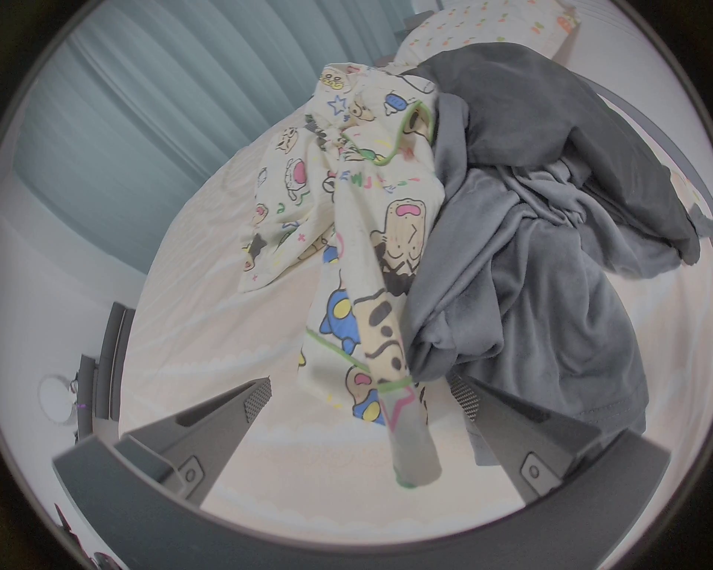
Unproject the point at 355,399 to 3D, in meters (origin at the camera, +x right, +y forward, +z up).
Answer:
(0.000, 0.111, -0.072)

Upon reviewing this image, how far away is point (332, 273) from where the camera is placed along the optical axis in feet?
0.447

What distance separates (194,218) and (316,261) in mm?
715

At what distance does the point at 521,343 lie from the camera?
7.5 cm

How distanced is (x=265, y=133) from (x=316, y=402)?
111.0 cm

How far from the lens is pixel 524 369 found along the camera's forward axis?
72mm

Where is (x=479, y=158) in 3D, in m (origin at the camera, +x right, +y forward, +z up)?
(0.080, 0.096, 0.082)

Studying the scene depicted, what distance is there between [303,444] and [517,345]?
0.153 m

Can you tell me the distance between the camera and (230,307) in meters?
0.214

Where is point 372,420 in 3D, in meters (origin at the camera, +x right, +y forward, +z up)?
(0.010, 0.105, -0.085)

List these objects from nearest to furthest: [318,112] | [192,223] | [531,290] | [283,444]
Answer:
[531,290]
[283,444]
[318,112]
[192,223]

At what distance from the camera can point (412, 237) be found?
107mm

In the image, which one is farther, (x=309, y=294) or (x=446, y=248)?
(x=309, y=294)

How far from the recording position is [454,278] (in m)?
0.091

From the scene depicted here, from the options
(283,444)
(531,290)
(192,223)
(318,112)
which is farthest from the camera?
(192,223)

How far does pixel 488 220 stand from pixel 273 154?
0.924 feet

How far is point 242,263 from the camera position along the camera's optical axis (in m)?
0.241

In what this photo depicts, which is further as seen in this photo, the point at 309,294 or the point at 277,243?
the point at 277,243

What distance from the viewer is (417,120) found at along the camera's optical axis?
0.371 ft

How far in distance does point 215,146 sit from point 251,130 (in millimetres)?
275

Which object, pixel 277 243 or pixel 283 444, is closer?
pixel 283 444

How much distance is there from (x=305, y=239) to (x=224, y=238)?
24.7cm

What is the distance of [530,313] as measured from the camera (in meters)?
0.075
